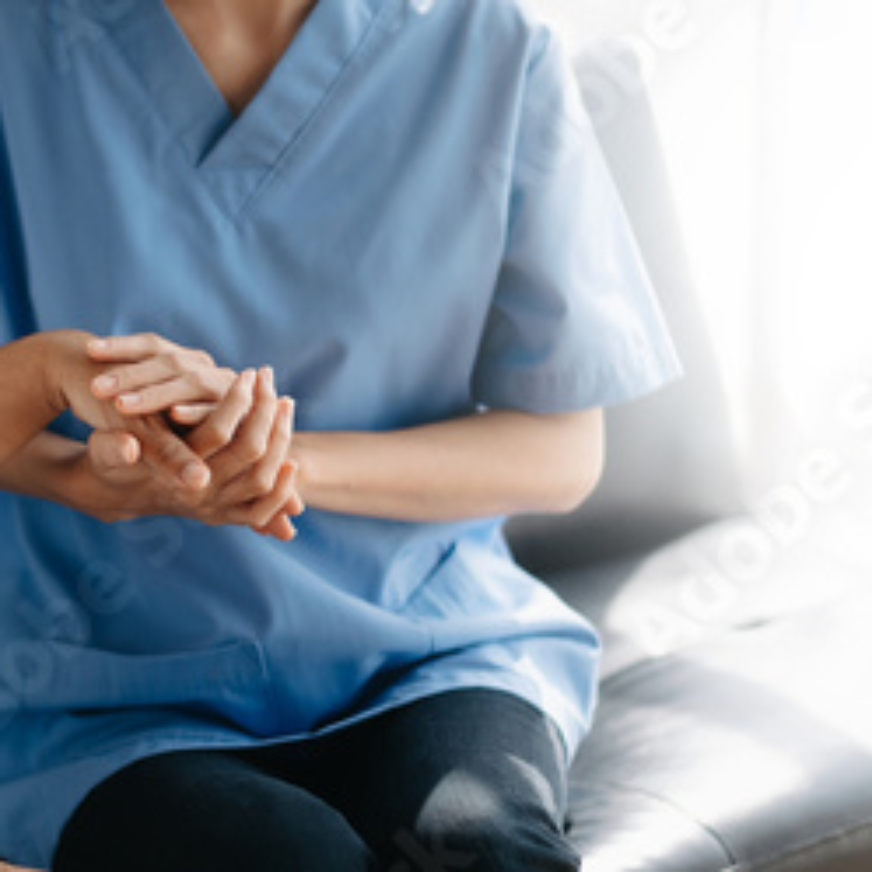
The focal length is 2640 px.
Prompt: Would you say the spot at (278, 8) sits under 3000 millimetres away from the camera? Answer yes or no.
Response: yes

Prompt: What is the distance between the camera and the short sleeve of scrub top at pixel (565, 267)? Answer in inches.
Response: 64.7 inches

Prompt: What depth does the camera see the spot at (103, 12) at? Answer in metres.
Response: 1.653 metres

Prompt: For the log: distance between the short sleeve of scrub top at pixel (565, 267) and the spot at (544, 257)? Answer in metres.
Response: 0.015 metres

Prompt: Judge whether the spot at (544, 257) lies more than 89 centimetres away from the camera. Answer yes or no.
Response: yes

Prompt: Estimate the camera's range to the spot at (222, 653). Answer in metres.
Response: 1.610 metres

